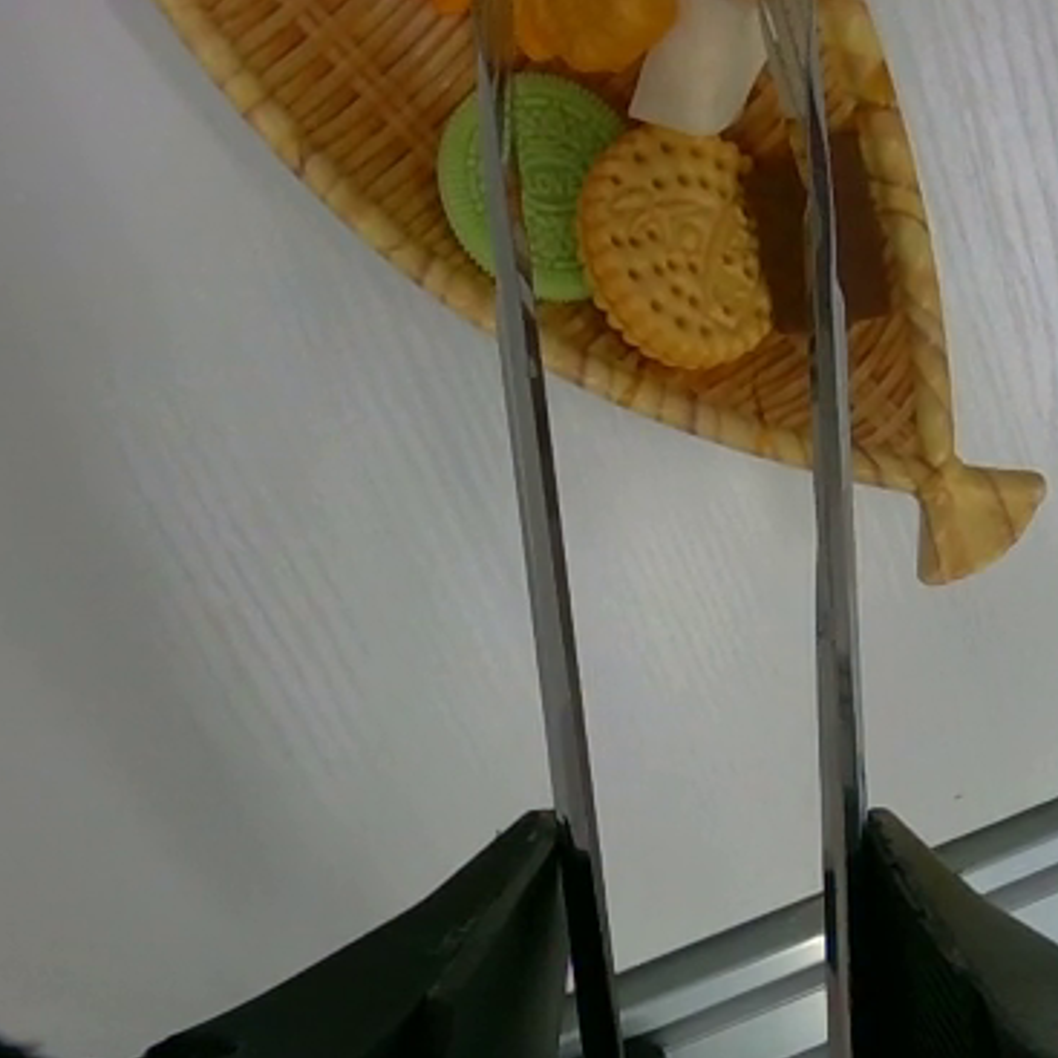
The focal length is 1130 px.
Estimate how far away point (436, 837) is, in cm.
30.9
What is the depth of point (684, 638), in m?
0.29
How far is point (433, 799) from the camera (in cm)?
30.4
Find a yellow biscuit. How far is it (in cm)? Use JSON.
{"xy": [664, 220], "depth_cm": 22.2}
